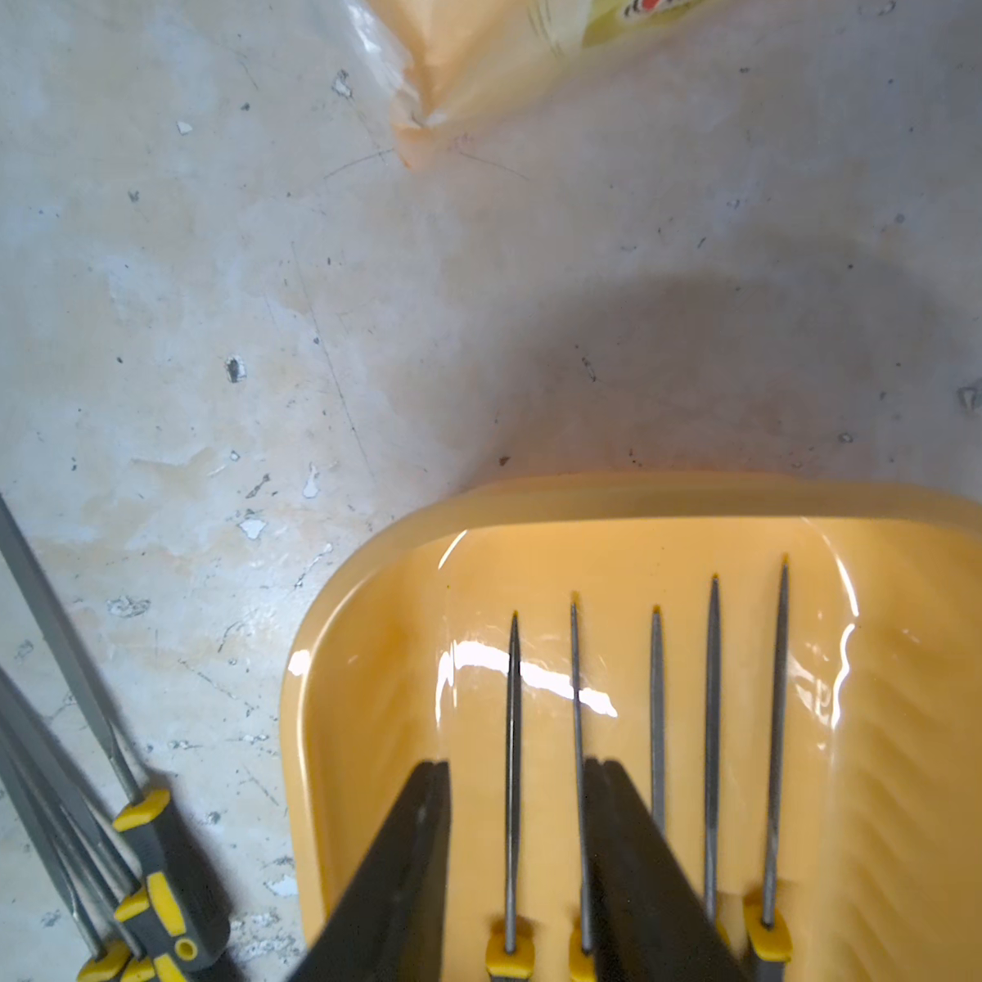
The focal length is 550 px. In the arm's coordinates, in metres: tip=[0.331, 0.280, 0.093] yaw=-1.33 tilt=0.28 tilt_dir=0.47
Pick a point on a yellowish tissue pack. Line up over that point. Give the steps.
Yellowish tissue pack: at (498, 59)
Where the gripper would land: (518, 601)
Gap right in the picture: about -0.005 m
Gap up in the picture: about 0.126 m
Picture right, in the arm's axes = (cos(yaw), sin(yaw)) = (cos(-1.33), sin(-1.33)) = (0.238, -0.971)
Picture up, in the arm's axes = (-sin(yaw), cos(yaw)) = (0.971, 0.238)
Move = gap right * picture right + gap up * picture up = -0.005 * (0.238, -0.971) + 0.126 * (0.971, 0.238) = (0.121, 0.035) m
Goal = tip + move = (0.331, 0.280) + (0.121, 0.035) = (0.452, 0.315) m
Length of the move = sqrt(0.121^2 + 0.035^2) = 0.126 m
Lined up already (within 0.02 m)? 0.126 >= 0.02, so no
